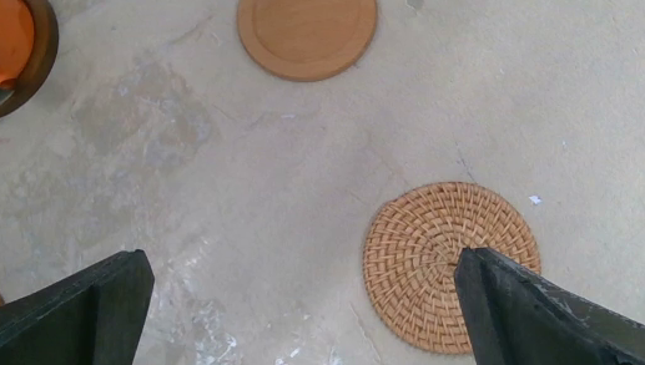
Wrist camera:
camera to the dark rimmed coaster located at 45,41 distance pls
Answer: about 35.5 cm
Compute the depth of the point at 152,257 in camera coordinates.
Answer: about 32.9 cm
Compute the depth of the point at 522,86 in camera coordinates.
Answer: about 32.3 cm
